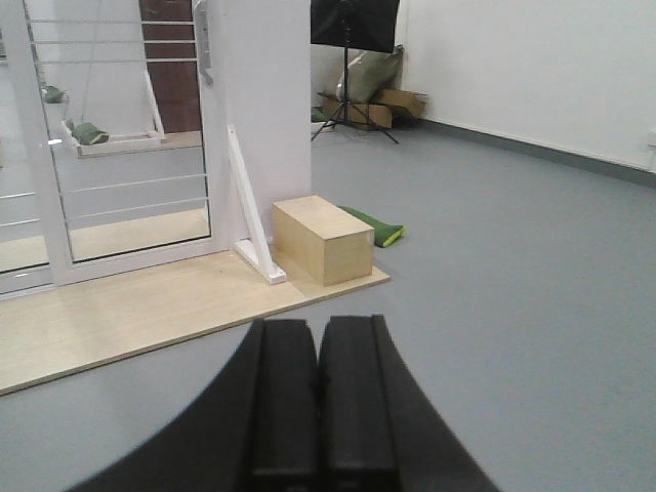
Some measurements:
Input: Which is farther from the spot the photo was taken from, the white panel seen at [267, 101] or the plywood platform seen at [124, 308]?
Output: The white panel
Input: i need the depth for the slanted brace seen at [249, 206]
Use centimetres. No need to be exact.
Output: About 202 centimetres
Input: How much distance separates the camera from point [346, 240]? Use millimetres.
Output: About 1933 millimetres
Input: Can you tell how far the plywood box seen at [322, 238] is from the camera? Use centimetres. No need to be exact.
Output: About 190 centimetres
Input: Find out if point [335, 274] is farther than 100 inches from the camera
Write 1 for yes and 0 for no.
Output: 0
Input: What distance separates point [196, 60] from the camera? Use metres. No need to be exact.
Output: About 1.94 metres
